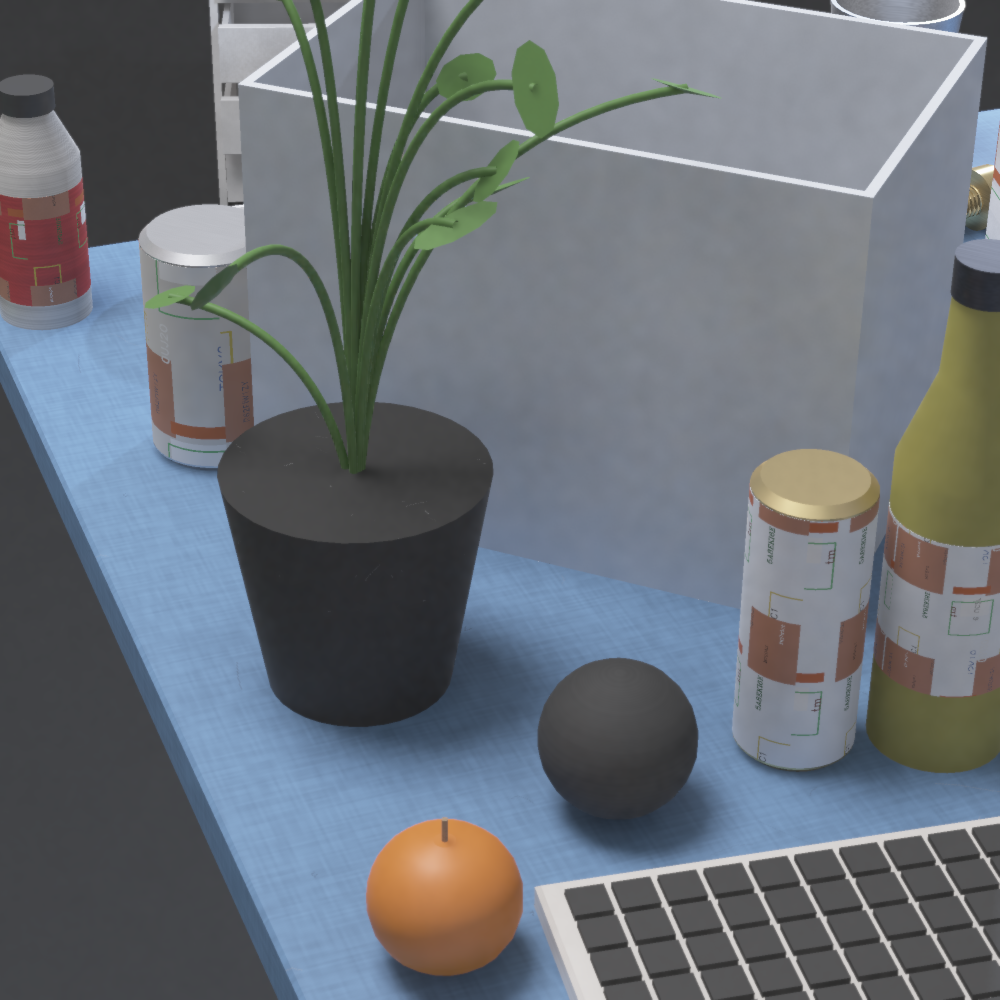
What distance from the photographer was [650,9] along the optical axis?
4.172 feet

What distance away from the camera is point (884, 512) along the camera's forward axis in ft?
4.037

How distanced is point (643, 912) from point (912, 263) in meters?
0.353

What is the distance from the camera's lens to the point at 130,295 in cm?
145.6

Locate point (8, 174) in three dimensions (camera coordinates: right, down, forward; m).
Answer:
(-0.267, -0.177, 1.370)

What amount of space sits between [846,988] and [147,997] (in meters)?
1.404

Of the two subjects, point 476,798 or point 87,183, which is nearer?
point 476,798

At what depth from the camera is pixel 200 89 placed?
13.224 ft

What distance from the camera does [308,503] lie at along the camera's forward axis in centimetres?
106.0

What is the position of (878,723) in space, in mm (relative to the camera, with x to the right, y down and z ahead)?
(163, 96, 1090)

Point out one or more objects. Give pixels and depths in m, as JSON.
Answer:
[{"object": "can", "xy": [804, 608], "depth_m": 1.032}]

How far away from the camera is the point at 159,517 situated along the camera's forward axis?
4.104ft

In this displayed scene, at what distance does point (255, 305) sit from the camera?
1.213 m

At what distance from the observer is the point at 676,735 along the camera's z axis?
1021mm

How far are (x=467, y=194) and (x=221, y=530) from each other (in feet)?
0.913

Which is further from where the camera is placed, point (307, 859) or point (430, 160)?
point (430, 160)

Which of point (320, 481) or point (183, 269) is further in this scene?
point (183, 269)

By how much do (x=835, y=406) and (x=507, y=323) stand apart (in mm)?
157
